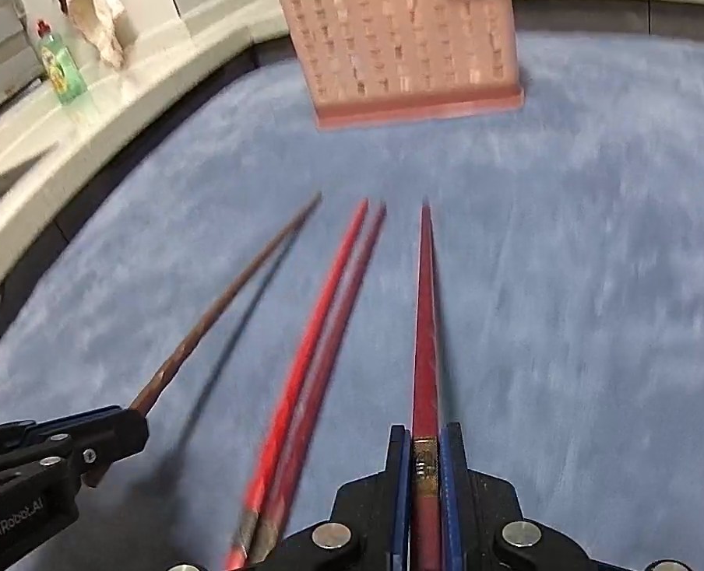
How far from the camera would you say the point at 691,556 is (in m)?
0.12

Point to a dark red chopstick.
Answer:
[426,313]

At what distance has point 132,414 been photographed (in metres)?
0.18

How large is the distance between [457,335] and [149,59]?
0.92 meters

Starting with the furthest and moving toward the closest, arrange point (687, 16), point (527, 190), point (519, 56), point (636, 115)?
1. point (687, 16)
2. point (519, 56)
3. point (636, 115)
4. point (527, 190)

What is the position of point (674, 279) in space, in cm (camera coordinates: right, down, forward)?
(15.7, -0.6, 19.9)

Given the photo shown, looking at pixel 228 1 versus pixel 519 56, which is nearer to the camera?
pixel 519 56

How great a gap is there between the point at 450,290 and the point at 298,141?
0.792 feet

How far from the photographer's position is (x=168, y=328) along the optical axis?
0.929 ft

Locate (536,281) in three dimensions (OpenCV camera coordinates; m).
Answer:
(0.090, -0.002, 0.225)

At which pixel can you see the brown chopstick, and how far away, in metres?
[220, 307], 0.275 metres

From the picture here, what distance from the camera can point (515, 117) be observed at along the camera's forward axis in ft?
1.15

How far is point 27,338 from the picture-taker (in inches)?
13.42

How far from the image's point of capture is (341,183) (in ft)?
1.12

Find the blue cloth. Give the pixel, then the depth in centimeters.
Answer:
(658, 306), 19.2 centimeters

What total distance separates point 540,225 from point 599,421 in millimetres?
124

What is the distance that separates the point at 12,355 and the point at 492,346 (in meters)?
0.38

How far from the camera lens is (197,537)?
0.18 m

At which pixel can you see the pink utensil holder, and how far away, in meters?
(401,33), 0.341 meters

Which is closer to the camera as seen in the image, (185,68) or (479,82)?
(479,82)

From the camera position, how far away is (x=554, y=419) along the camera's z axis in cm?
17.3
